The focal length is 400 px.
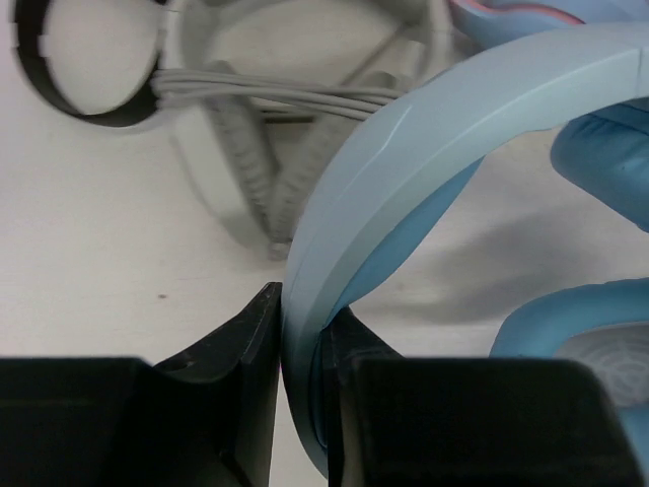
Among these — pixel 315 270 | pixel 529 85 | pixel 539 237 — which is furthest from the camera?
pixel 539 237

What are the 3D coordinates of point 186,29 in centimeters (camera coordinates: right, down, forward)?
(-8.1, -13.5, 24.5)

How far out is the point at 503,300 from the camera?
28.8 cm

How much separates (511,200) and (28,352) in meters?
0.446

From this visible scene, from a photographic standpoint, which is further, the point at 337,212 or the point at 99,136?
the point at 99,136

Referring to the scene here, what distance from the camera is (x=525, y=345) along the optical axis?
0.193 metres

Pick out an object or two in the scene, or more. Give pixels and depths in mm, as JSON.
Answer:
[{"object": "headphones", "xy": [406, 152], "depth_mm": 87}]

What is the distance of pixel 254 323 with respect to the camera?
0.332 ft

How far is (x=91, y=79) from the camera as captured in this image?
0.323 meters

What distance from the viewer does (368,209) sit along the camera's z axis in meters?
0.089

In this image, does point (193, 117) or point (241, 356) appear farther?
point (193, 117)

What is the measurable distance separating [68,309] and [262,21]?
0.987 ft

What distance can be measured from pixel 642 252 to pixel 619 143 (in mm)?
206

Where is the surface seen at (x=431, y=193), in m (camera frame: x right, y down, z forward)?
(0.025, -0.012, 0.086)

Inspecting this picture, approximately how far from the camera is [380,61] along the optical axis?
279 mm

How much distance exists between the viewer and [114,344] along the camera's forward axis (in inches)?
14.09

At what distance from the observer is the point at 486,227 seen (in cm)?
28.4

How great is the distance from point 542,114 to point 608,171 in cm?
5.7
